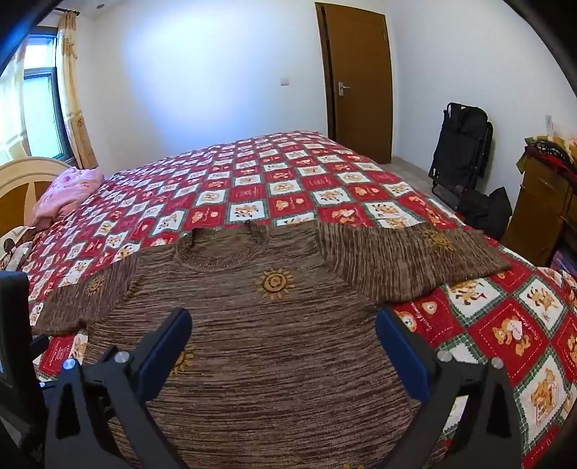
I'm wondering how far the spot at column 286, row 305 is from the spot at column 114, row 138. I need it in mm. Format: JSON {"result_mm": 2041}
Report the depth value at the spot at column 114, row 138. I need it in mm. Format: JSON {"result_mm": 1286}
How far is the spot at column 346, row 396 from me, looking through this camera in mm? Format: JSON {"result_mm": 161}
